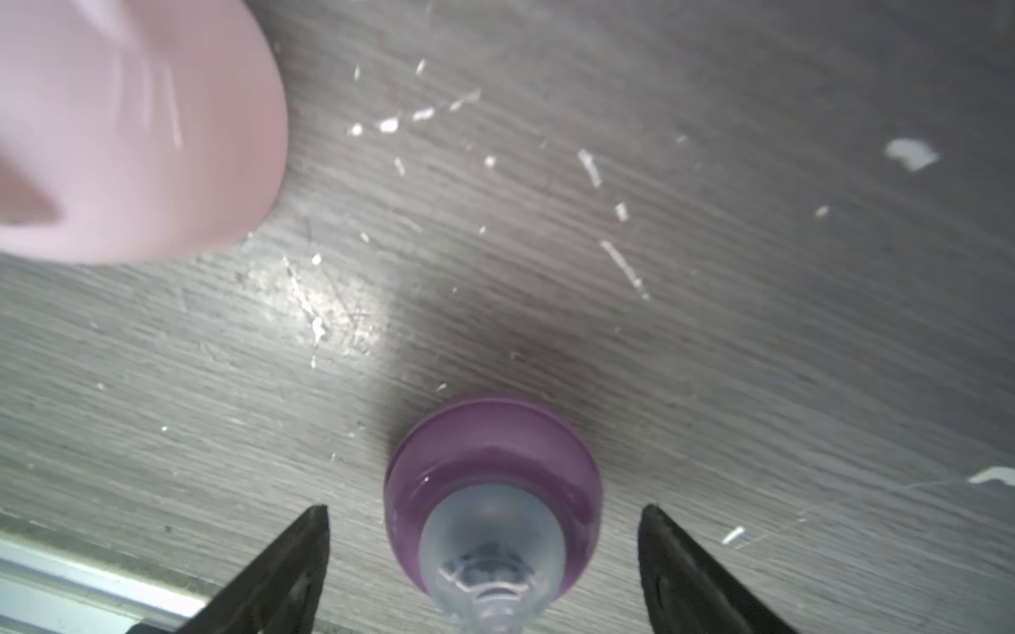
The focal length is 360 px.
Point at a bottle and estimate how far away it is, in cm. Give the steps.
Location: (491, 483)
Endpoints: (415, 426), (571, 586)
Apparent span = sqrt((571 - 415)^2 + (586 - 426)^2) = 223 px
Actual span ≈ 5.9 cm
Distance = focal length * actual span / apparent span = 360 * 5.9 / 223 = 9.5 cm
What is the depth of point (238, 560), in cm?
13.0
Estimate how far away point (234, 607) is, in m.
0.06
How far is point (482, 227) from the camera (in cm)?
9.4
